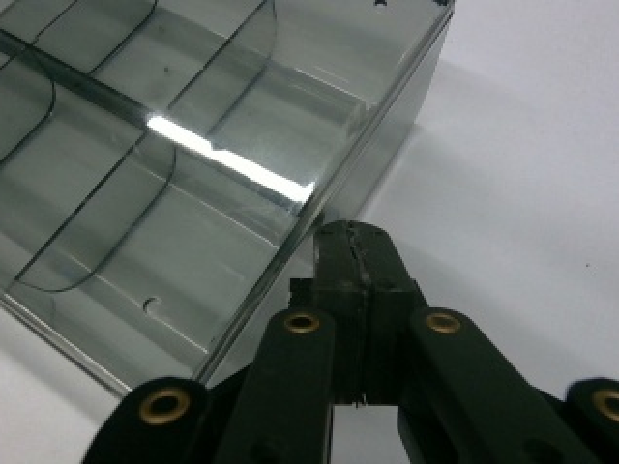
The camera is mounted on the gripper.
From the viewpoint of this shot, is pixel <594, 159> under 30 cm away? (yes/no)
Yes
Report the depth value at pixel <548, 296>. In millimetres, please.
About 128 mm
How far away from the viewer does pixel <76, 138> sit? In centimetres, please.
About 14.8 cm
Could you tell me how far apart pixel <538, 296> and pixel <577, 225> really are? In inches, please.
About 1.2 in
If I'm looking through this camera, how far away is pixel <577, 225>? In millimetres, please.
About 137 mm
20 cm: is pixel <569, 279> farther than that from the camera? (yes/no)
No
